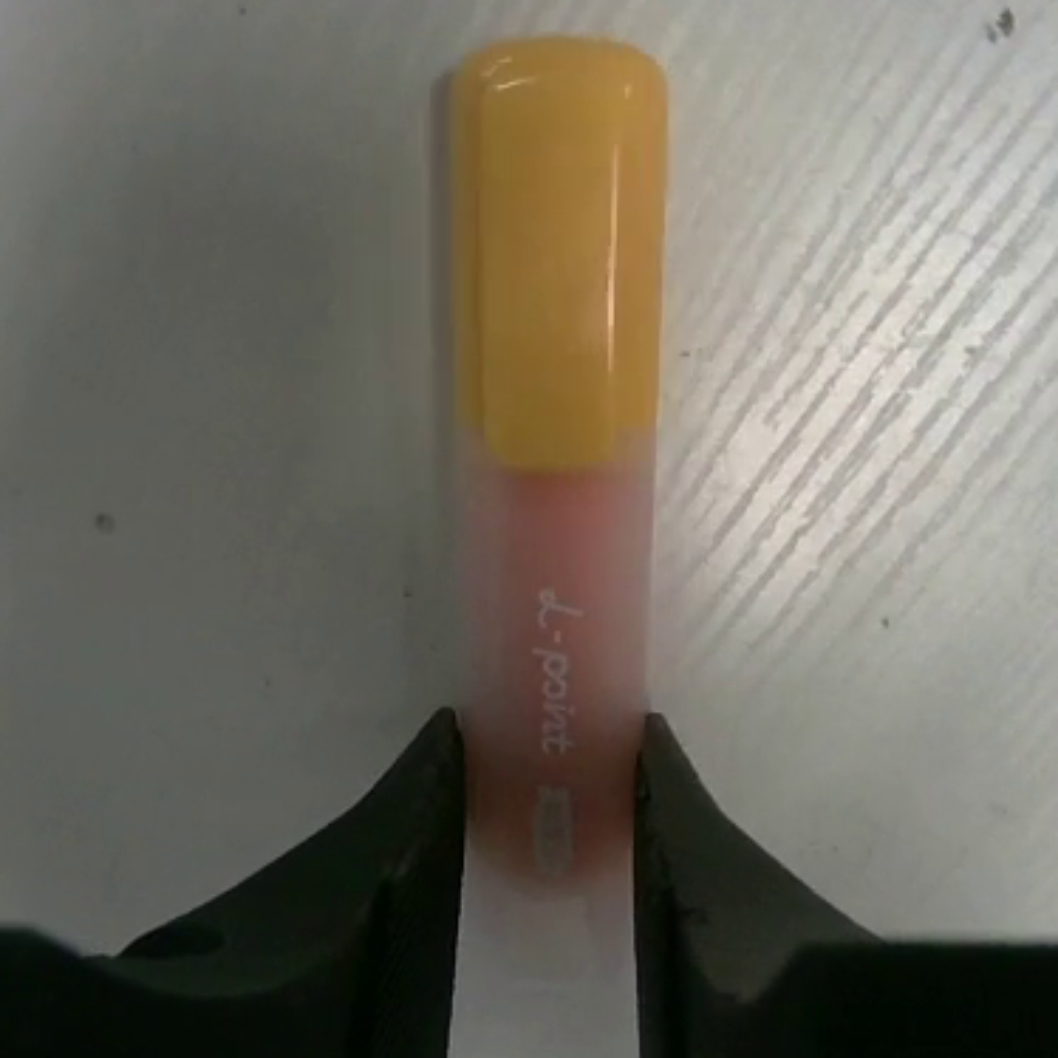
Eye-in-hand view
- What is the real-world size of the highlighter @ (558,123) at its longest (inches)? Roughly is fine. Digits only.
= 4
